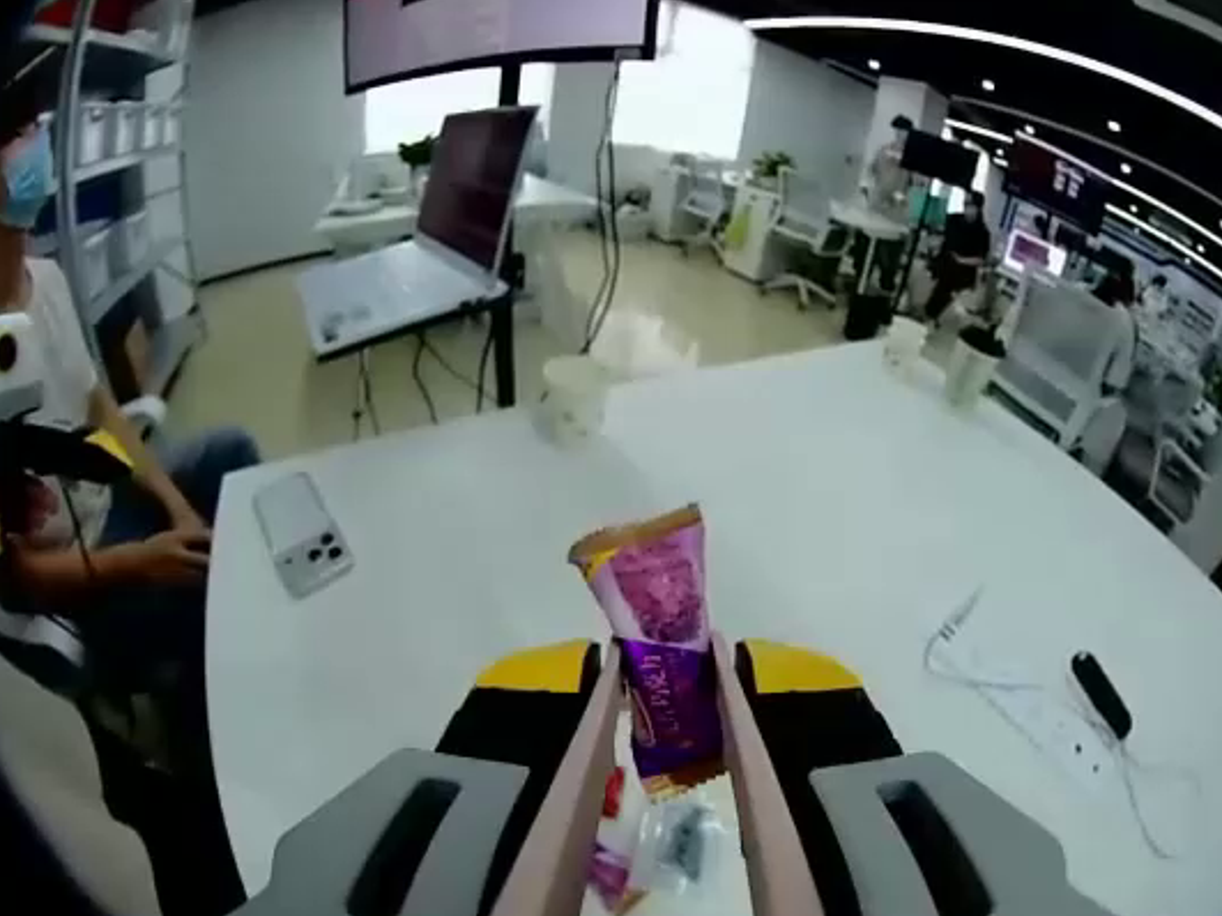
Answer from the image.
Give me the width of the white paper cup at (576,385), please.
It's about 2.8 in across.
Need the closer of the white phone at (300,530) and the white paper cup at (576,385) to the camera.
That would be the white phone.
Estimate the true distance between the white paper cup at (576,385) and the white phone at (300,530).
My estimate is 12.3 in.
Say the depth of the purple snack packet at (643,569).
The depth is 5.0 in.
